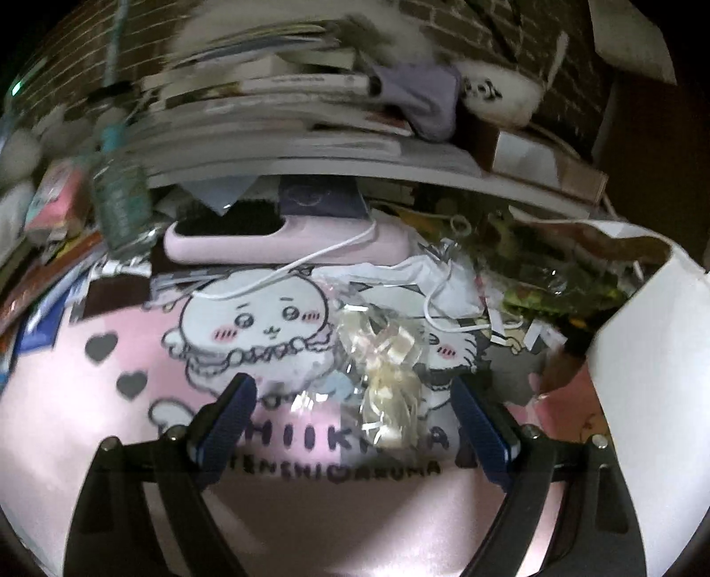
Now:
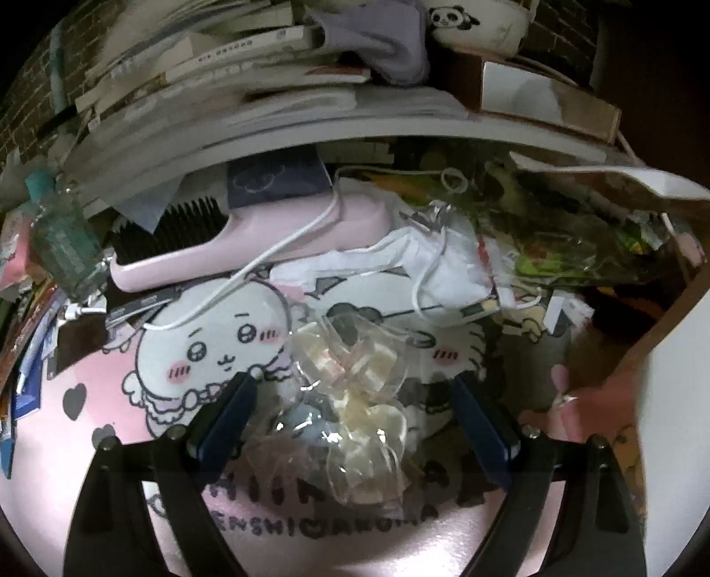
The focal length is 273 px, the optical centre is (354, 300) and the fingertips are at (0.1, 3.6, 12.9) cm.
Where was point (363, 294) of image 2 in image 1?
[385, 300]
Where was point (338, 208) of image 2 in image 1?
[374, 231]
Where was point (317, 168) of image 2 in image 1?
[357, 197]
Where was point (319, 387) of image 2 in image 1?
[355, 354]
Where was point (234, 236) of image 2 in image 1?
[288, 236]
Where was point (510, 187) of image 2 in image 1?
[506, 236]
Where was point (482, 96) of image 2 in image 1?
[494, 159]
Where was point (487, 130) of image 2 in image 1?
[494, 187]
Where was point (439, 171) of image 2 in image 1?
[449, 216]
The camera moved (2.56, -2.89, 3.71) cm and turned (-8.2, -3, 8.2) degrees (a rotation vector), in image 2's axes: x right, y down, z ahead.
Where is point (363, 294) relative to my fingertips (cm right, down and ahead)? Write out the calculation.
In image 1: (385, 300)
Lens distortion: small
Corrected for the turn = (385, 300) rotated by (8.2, 3, -8.2) degrees = (397, 255)
Parallax in y = 255 - 294 = -39 px
Pixels from centre = 255 - 300 = -45 px
Depth = (focal length · move down - pixels from centre · move ahead) / parallax = (273 · (-2.89) - (-45) · 3.71) / (-39) = (-788.97 - (-166.95)) / (-39) = -622.02 / (-39) = 15.9 cm
Right of the camera = (x - centre x) · depth / focal length = (363 - 354) · 15.9 / 273 = 0.5 cm
Down from the camera = (y - centre y) · depth / focal length = (294 - 300) · 15.9 / 273 = -0.3 cm
From the fingertips = (right, down, depth) - fingertips = (0.5, -0.3, 15.9) - (0.1, 3.6, 12.9) = (0.4, -3.9, 3.0) cm
Between the fingers? no
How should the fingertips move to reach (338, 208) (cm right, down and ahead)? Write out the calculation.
In image 1: (374, 231)
Lens distortion: small
Corrected for the turn = (374, 231) rotated by (8.2, 3, -8.2) degrees = (376, 184)
Parallax in x = 376 - 338 = 38 px
Pixels from centre = 376 - 354 = 22 px
Depth = (focal length · move right - pixels from centre · move ahead) / parallax = (273 · 2.56 - 22 · 3.71) / 38 = (698.88 - 81.62) / 38 = 617.26 / 38 = 16.2 cm
Right of the camera ≈ -1.0 cm
Down from the camera ≈ -5.7 cm
From the fingertips = (right, down, depth) - fingertips = (-1.0, -5.7, 16.2) - (0.1, 3.6, 12.9) = (-1.1, -9.3, 3.3) cm
Between the fingers? no
